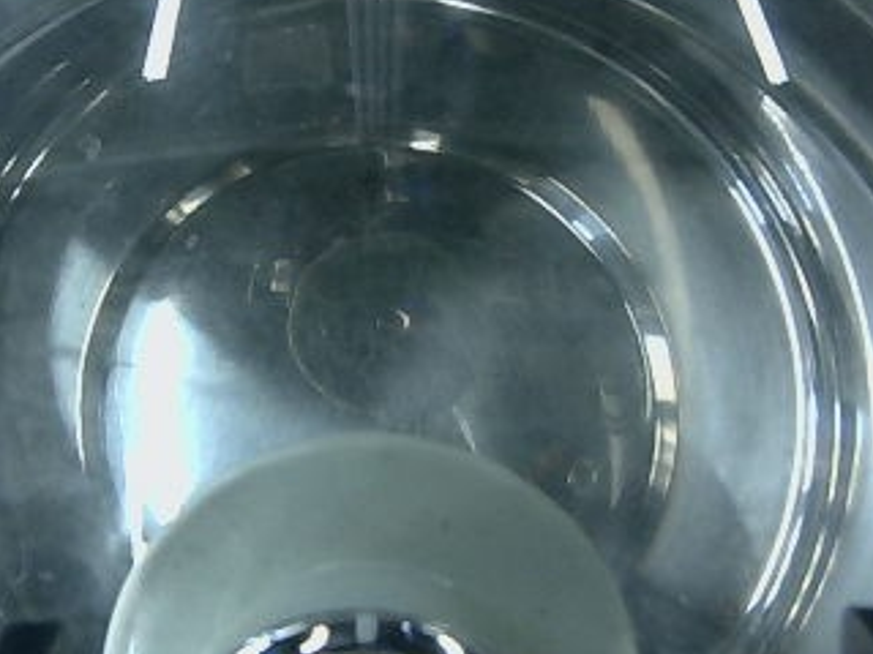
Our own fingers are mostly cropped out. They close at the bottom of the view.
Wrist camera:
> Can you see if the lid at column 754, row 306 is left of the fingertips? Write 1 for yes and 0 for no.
0
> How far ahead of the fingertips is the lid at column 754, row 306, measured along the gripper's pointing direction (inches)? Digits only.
3.5
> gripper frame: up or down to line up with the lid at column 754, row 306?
up
